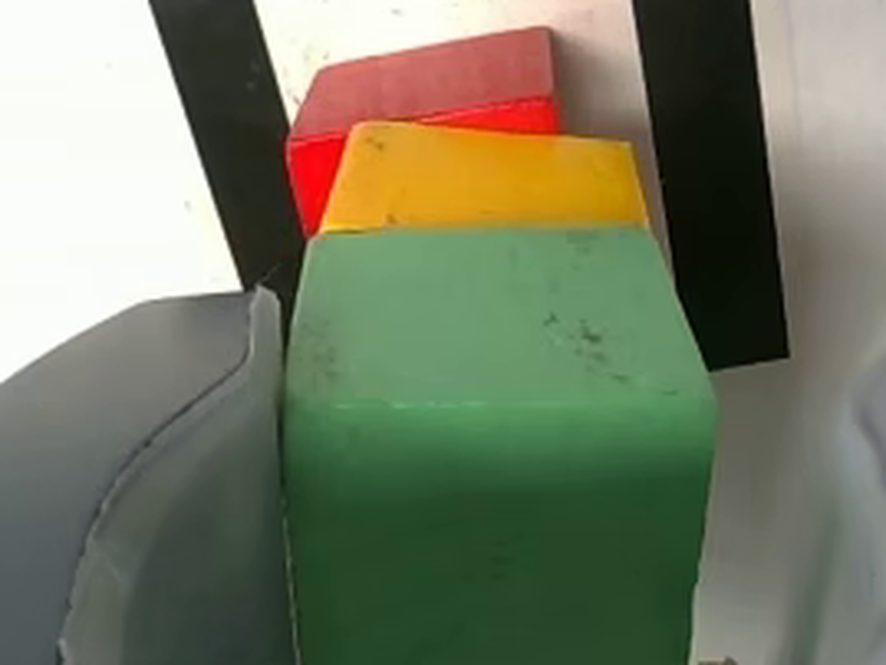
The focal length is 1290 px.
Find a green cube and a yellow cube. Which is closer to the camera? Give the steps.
Green cube: pixel (498, 399), depth ≈ 11.4 cm
Yellow cube: pixel (413, 176), depth ≈ 16.6 cm
Comparison: 11.4 < 16.6
Answer: green cube
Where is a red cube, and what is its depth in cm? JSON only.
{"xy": [492, 80], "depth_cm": 19.5}
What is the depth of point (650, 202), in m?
0.227
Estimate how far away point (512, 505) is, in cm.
11.5
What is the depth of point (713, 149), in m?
0.221
